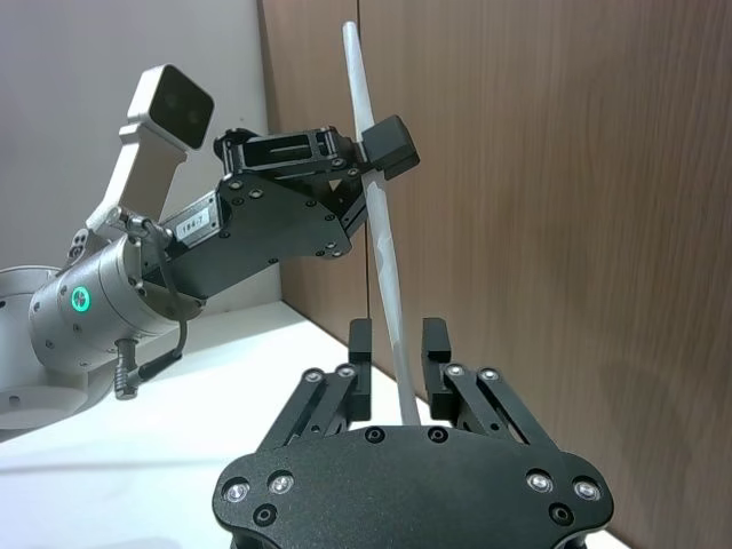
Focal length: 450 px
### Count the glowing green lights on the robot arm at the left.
One green light.

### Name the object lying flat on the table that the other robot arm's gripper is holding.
It's held upright, not lying flat.

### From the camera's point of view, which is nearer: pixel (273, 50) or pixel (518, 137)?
Of pixel (273, 50) and pixel (518, 137), the one in front from the camera's view is pixel (518, 137).

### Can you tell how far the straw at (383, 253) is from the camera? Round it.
Measured from the camera, the straw at (383, 253) is 20 centimetres away.

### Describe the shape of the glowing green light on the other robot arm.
The green light is a round ring.

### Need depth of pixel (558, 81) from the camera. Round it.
The camera sees pixel (558, 81) at a depth of 36 centimetres.

